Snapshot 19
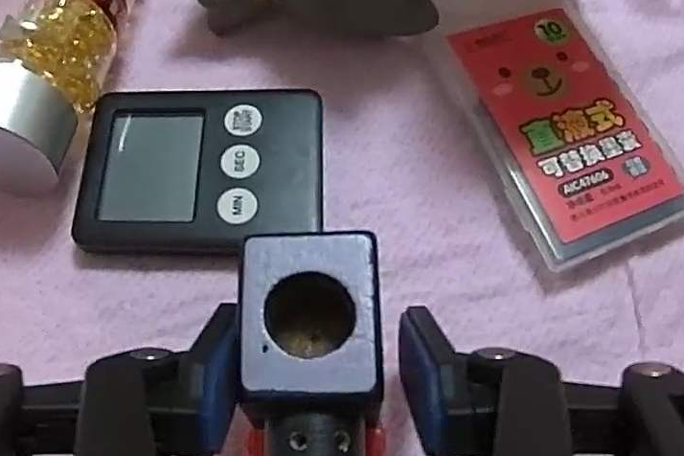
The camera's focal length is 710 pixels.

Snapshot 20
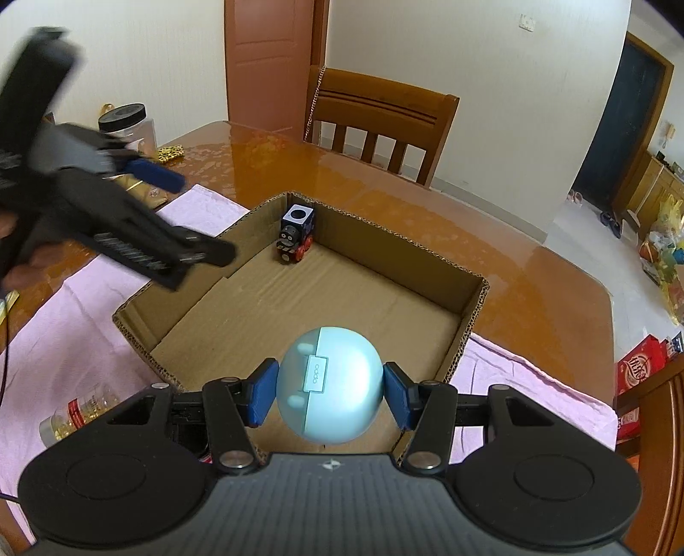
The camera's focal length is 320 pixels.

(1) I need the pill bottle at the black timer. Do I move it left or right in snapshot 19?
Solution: Right
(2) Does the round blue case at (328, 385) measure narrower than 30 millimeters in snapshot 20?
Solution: No
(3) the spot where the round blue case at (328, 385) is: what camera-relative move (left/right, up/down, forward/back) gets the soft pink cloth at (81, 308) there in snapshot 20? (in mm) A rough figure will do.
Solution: Right: 317 millimeters, down: 19 millimeters, back: 185 millimeters
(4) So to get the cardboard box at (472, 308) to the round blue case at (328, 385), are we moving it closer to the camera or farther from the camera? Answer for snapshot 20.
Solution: Closer
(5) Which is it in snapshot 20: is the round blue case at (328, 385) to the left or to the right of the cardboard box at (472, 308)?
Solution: Left
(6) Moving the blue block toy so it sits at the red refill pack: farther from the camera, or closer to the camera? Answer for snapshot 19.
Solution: Farther
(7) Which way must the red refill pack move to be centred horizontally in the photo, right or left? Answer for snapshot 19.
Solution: Left
